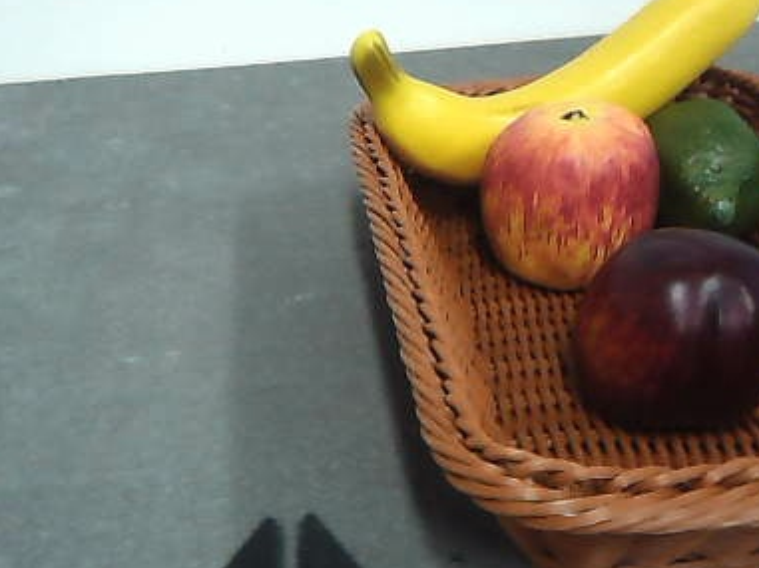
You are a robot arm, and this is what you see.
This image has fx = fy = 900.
Prompt: Need to know the nearer one: the red-and-yellow apple or the long yellow banana.
Response: red-and-yellow apple

Prompt: Judging by the image, how wide do you think the red-and-yellow apple is? Use metres.
Response: 0.067

Prompt: As seen in the photo, which lies farther from the camera: the small green fruit or the glossy dark maroon plum?
Response: small green fruit

Prompt: For the log: distance between the glossy dark maroon plum near column 680, row 327 and the small green fruit near column 716, row 164? Use metres.
Response: 0.130

